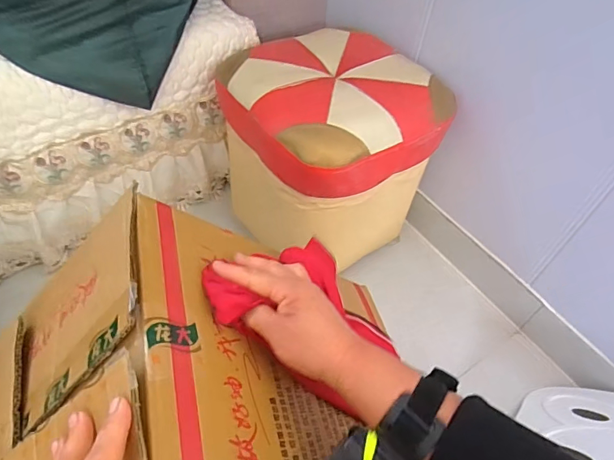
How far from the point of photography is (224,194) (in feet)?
3.385

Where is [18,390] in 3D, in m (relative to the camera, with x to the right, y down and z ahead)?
(-0.257, 0.143, 0.396)

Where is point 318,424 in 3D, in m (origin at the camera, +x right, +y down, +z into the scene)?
(0.010, 0.166, 0.378)

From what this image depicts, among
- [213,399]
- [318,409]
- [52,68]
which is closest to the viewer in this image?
[213,399]

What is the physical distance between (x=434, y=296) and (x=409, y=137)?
378mm

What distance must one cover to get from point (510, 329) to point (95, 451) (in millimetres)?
833

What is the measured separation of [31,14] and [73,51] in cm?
6.4

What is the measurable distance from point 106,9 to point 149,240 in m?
0.458

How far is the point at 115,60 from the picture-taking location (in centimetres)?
68.5

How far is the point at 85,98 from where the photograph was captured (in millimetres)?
707

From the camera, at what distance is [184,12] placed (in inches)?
27.90

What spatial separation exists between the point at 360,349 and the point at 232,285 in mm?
119

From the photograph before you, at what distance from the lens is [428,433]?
0.297 meters

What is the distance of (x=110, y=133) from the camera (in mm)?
764

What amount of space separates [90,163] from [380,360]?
0.659 m

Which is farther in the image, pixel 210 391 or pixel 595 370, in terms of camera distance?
pixel 595 370

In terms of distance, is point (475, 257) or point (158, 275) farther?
point (475, 257)

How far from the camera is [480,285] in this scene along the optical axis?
0.916 metres

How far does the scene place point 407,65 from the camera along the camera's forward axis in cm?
77.0

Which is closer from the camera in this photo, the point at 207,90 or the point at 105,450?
the point at 105,450

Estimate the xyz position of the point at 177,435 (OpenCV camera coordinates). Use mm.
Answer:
(-81, 129, 278)

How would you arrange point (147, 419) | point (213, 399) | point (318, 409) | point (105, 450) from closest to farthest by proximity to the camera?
1. point (105, 450)
2. point (147, 419)
3. point (213, 399)
4. point (318, 409)

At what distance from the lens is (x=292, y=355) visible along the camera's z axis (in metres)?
0.343
